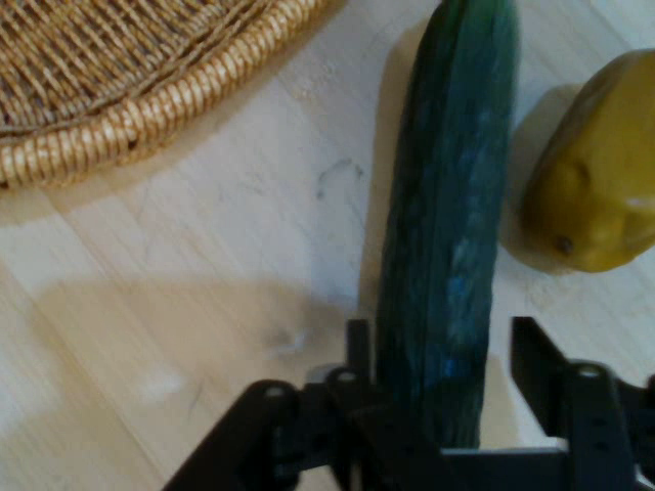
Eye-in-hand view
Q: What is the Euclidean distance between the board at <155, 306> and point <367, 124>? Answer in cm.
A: about 11.0 cm
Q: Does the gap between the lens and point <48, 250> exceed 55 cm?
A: no
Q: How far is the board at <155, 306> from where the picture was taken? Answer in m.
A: about 0.222 m
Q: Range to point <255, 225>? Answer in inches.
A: about 9.3 in
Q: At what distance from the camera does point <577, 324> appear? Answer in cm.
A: about 24.4 cm
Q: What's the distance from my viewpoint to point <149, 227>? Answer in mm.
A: about 229 mm
